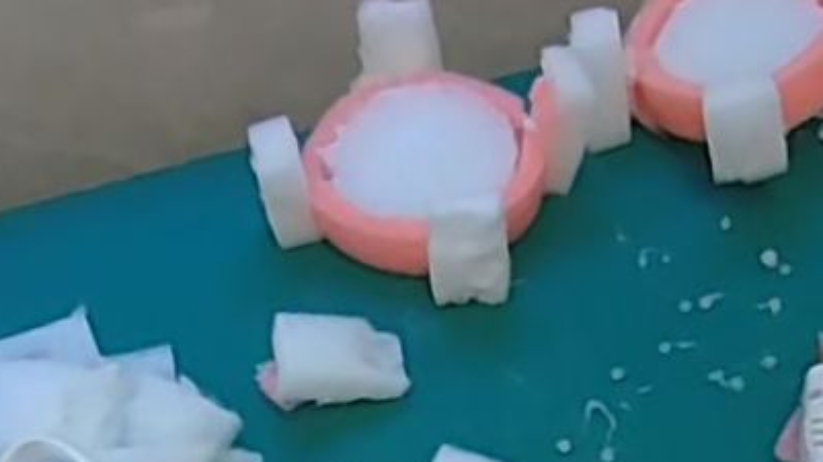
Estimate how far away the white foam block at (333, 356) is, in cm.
49.6
